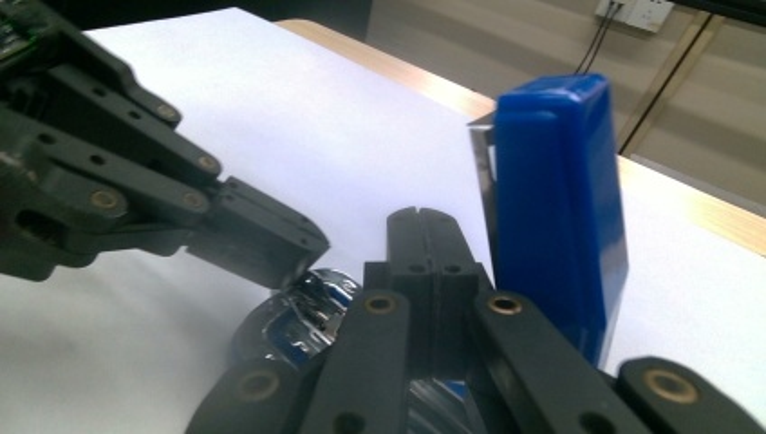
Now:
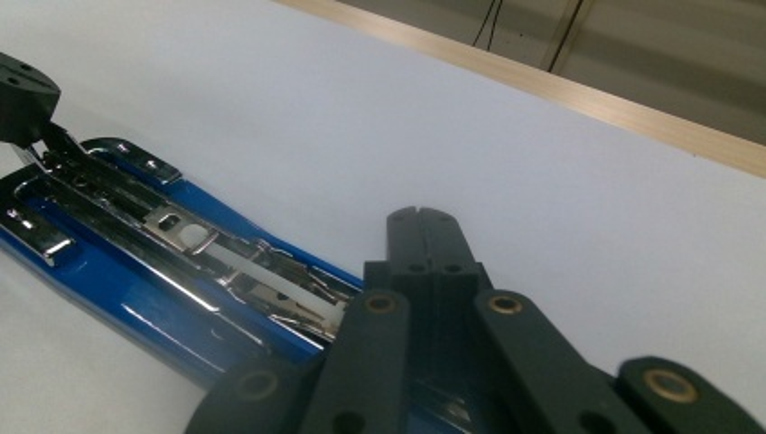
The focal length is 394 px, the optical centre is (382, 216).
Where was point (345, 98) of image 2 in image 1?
hidden
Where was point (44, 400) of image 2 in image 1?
out of view
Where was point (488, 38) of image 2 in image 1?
hidden
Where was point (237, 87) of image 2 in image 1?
[412, 196]
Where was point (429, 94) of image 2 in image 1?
hidden
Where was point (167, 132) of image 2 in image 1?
[360, 249]
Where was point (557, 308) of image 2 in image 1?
out of view
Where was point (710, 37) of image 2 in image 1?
out of view
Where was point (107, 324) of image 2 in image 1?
out of view
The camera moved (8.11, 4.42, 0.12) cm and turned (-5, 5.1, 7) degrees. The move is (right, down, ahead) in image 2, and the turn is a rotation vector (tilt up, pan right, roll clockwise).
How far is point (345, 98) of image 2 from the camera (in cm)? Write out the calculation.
Same point in image 1: hidden, so can't triangulate
Depth ~ 24.2 cm
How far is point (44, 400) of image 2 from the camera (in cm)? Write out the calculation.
Same point in image 1: out of view, so can't triangulate
Depth ~ 11.0 cm
